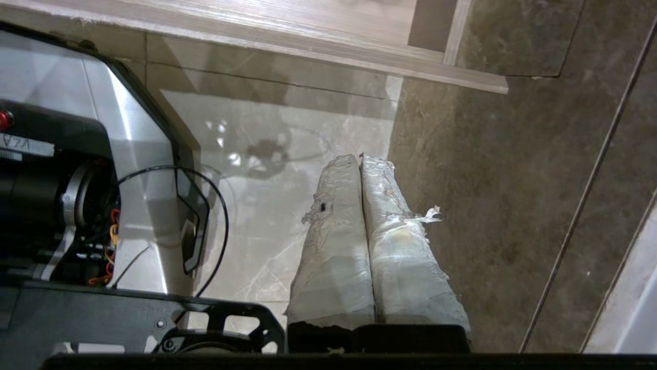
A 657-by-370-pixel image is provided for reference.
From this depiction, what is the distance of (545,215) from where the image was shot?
1.267ft

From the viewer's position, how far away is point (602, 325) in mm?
324

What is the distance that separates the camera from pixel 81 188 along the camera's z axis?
554 mm

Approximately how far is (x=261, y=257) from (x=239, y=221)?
11.7 centimetres

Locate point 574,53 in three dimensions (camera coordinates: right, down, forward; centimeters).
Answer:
(27.6, -14.5, 36.8)

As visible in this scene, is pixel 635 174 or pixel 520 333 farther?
pixel 520 333

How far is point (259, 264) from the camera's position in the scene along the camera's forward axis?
34.15 inches

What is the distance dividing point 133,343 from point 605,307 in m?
0.444

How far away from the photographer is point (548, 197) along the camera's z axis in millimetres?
385

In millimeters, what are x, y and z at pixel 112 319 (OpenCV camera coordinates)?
(-190, 119, 283)

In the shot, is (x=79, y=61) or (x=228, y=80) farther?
(x=228, y=80)

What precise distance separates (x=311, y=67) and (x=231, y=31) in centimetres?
46.0

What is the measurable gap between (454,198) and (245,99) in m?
0.476

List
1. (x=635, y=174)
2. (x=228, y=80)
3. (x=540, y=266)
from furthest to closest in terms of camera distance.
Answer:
(x=228, y=80), (x=540, y=266), (x=635, y=174)

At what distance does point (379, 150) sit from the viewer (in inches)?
32.90

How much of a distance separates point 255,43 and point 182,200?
1.254 ft

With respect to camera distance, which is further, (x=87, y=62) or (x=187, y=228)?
(x=187, y=228)

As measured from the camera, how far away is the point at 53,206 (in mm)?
539

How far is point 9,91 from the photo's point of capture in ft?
1.465

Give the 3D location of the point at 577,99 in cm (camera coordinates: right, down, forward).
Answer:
(27.3, -9.1, 36.0)

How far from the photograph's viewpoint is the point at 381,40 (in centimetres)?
49.7

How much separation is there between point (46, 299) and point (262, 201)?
0.544m

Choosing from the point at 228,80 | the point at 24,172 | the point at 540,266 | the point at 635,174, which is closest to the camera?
the point at 635,174
